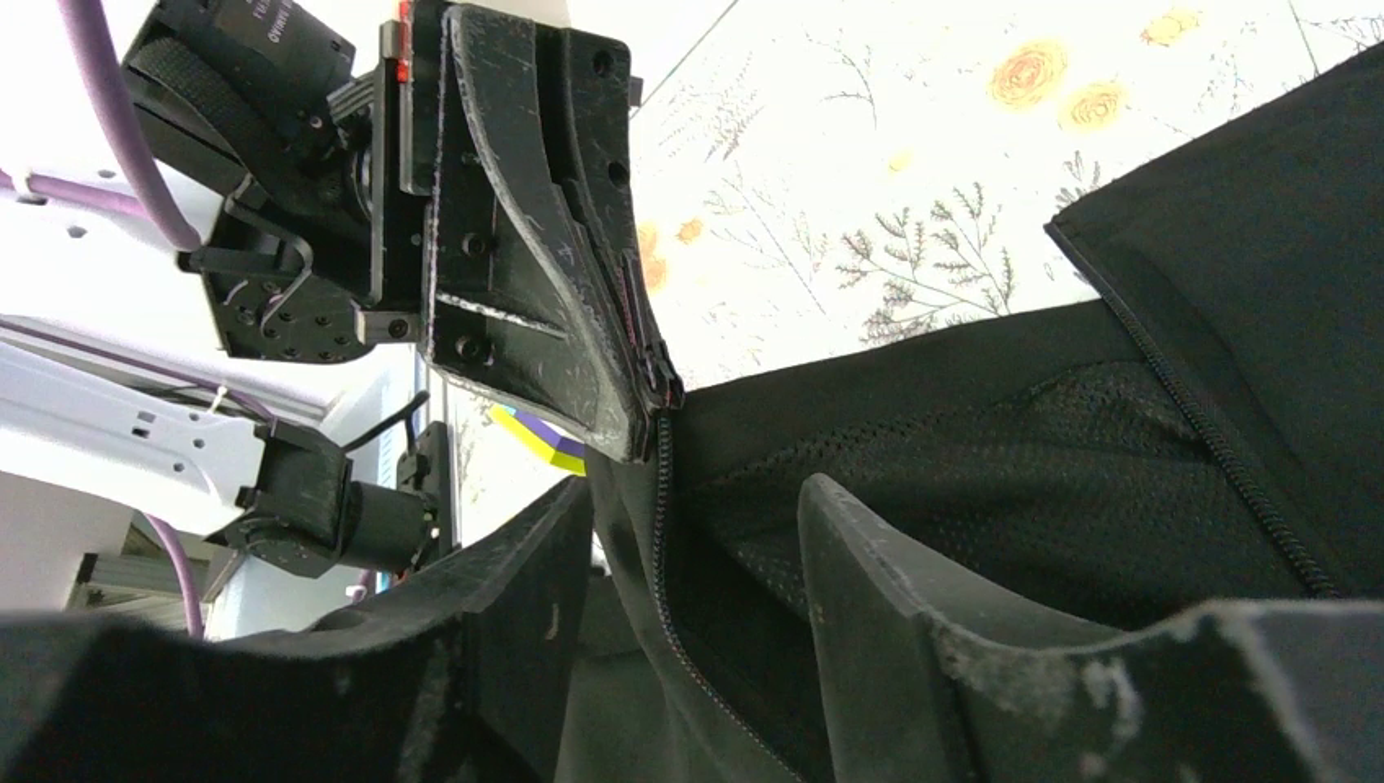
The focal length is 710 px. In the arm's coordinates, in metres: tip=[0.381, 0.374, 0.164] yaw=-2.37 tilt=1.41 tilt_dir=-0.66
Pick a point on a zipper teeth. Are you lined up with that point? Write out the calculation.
Zipper teeth: at (665, 423)
Spot straight below the gripper: (728, 499)
Gap right in the image ≈ -0.012 m
Gap up in the image ≈ 0.020 m
Image right, in the arm's axes = (cos(yaw), sin(yaw)) = (cos(-2.37), sin(-2.37)) = (-0.717, -0.697)
Image up, in the arm's axes = (-sin(yaw), cos(yaw)) = (0.697, -0.717)
Move = gap right × image right + gap up × image up = -0.012 × (-0.717, -0.697) + 0.020 × (0.697, -0.717) = (0.023, -0.006) m
Target = tip + move = (0.381, 0.374) + (0.023, -0.006) = (0.404, 0.368) m
Distance to move = √(0.023² + (-0.006)²) = 0.024 m
Lined up (within 0.02 m)? 0.024 ≥ 0.02, so no
